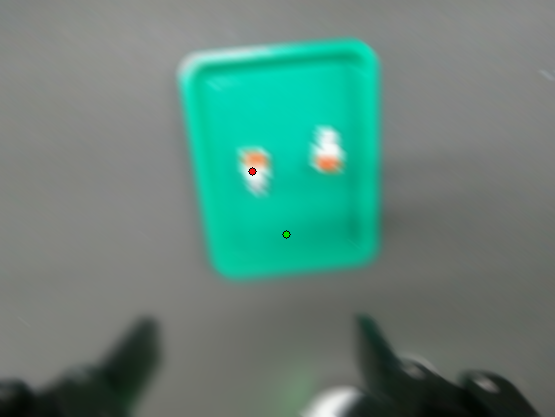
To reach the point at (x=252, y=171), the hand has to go left.
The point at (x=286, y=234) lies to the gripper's right.
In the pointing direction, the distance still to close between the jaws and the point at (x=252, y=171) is 331 mm.
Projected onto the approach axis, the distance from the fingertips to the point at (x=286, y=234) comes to 388 mm.
